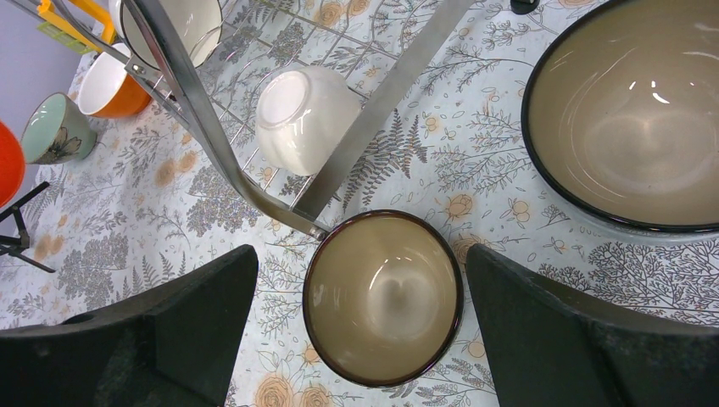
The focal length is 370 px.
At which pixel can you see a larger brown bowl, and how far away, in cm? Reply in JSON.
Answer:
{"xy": [628, 110], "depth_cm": 21.3}

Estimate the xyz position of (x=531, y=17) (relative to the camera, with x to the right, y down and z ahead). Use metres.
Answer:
(0.144, -0.163, 0.312)

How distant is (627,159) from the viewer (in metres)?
0.216

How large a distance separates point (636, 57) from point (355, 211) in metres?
0.223

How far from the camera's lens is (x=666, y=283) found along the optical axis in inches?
8.61

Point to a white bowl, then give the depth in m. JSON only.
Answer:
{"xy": [305, 118], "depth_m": 0.279}

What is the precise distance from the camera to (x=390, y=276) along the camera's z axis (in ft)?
0.947

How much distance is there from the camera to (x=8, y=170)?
328 mm

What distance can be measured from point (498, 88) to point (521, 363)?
10.30 inches

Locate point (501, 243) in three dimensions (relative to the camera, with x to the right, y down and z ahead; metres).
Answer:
(0.101, 0.026, 0.268)

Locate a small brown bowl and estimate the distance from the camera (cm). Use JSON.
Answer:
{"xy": [381, 298], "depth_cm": 28.7}

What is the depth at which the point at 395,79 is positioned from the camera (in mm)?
285

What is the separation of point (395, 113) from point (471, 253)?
0.229 m

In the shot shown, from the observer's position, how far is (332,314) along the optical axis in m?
0.270

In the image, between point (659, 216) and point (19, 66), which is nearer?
point (659, 216)

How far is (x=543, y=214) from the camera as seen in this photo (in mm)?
261

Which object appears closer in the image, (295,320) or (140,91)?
(295,320)

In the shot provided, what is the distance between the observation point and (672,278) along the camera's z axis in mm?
218

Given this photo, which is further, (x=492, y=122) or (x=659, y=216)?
(x=492, y=122)

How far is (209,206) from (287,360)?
0.205 meters
